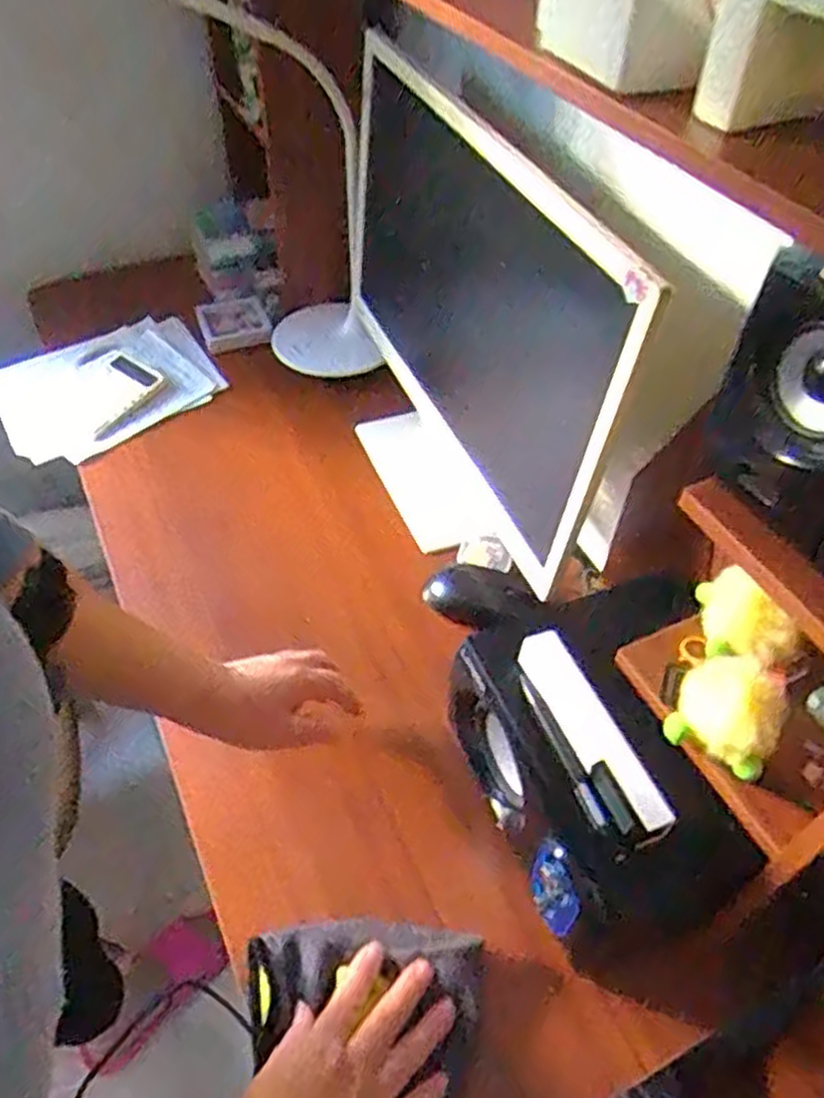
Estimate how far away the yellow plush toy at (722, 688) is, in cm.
51.6
